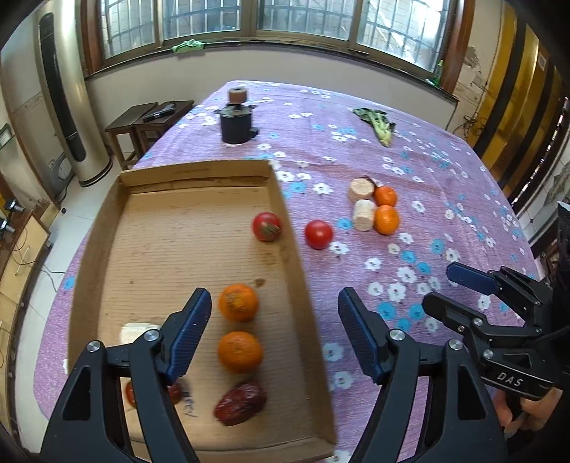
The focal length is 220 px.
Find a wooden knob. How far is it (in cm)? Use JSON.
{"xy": [237, 95], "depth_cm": 30.1}
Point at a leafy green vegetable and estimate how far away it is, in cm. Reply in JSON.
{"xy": [378, 125], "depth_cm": 42.1}
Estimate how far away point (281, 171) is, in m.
0.31
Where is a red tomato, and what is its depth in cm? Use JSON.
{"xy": [318, 233], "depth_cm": 22.2}
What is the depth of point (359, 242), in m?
0.24
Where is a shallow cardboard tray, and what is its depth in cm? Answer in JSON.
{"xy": [107, 221], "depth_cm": 19.8}
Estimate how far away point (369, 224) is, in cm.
24.3
